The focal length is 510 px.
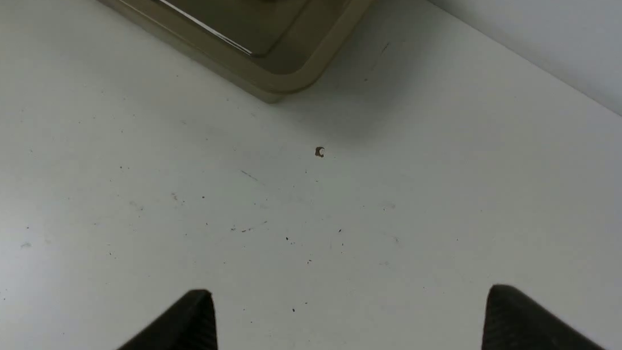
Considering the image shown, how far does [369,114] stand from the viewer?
1.554 feet

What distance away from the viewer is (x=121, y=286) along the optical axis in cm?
39.1

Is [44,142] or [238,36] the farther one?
[238,36]

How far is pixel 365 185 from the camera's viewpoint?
17.68 inches

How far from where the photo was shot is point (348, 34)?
0.384 metres

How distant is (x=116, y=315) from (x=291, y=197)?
0.527 ft

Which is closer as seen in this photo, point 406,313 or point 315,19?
point 406,313

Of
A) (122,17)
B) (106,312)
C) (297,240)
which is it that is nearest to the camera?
(106,312)

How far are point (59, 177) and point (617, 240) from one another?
1.600 ft

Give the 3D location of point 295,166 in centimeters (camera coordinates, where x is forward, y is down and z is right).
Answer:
(44.5, -0.7, -1.3)

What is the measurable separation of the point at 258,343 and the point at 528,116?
1.093 feet

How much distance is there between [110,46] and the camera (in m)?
0.456

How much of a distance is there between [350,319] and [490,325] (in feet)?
1.010

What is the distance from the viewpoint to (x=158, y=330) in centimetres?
9.5

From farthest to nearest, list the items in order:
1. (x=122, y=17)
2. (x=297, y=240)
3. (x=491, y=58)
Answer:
(x=491, y=58), (x=122, y=17), (x=297, y=240)

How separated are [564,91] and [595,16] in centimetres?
8.5

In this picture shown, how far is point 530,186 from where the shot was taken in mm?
474

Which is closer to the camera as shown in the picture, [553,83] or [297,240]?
[297,240]

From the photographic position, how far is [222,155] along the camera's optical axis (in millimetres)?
438

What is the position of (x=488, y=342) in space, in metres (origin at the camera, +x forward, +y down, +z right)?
(0.113, 0.038, 0.040)

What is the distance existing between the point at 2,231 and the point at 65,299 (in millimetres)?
70

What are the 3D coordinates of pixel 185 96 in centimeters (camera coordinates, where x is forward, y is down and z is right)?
(45.1, -6.8, -10.7)

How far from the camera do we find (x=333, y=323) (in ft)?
1.329
